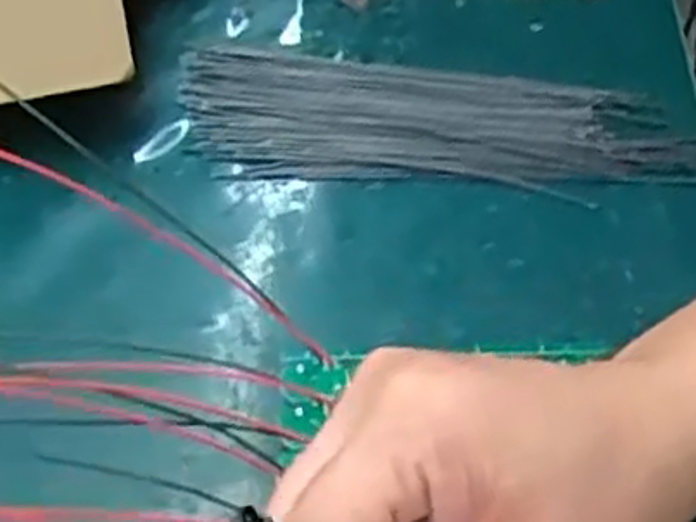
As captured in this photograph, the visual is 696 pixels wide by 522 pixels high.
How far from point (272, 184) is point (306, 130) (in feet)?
0.12

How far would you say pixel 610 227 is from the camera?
42.1 centimetres

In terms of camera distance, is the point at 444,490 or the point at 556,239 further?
the point at 556,239

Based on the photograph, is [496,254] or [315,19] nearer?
[496,254]

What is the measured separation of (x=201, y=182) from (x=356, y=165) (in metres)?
0.06

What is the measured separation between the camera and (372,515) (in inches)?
9.44

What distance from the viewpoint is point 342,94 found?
49.1 centimetres

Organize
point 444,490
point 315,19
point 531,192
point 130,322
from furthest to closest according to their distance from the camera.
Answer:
point 315,19 → point 531,192 → point 130,322 → point 444,490

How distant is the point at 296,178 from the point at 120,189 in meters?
0.07

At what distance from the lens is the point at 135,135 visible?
0.47 meters

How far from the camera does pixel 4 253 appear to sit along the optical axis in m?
0.43

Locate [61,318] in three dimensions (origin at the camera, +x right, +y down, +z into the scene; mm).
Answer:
(-102, 21, 397)

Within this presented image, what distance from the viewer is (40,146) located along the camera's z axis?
1.491ft

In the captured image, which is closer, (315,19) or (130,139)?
(130,139)

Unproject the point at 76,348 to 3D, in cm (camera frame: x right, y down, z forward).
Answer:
(-9.5, 3.1, 39.0)

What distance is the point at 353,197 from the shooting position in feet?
1.45

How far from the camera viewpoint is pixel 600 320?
1.260 feet

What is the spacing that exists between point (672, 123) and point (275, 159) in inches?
6.86

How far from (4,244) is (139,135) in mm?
77

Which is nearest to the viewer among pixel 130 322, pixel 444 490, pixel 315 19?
pixel 444 490

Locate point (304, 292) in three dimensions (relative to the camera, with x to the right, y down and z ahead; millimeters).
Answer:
(-16, 12, 396)

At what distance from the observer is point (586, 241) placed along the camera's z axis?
0.41 meters
